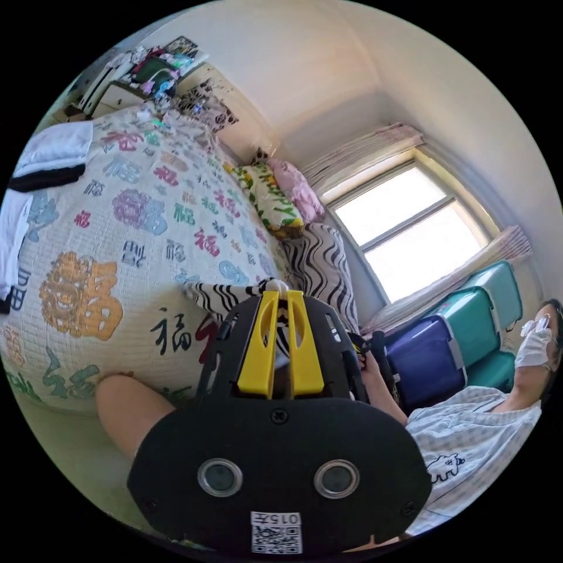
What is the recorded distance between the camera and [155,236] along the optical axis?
39.8 cm

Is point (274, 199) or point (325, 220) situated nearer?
point (274, 199)

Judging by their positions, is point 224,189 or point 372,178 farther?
point 372,178

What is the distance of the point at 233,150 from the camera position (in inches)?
64.36

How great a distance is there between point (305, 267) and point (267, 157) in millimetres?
1712

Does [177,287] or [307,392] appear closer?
[307,392]

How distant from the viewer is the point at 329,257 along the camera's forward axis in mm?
1253

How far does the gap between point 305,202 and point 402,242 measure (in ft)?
3.974

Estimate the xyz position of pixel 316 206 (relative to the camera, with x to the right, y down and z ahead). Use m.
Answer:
(0.365, -0.927, 1.719)

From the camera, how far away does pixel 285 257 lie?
1500 millimetres

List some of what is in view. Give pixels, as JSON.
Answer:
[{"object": "window", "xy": [410, 229]}, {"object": "striped shirt", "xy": [225, 294]}, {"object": "patterned bedspread", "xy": [116, 234]}]

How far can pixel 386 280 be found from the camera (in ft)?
5.247

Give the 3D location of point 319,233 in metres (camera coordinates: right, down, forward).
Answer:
(0.308, -0.473, 1.381)

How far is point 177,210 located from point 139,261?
31.4 cm

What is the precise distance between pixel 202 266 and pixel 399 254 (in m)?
1.927

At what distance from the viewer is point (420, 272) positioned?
140.3 centimetres

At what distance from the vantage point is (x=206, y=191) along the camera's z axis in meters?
0.771

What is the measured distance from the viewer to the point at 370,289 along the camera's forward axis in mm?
1505
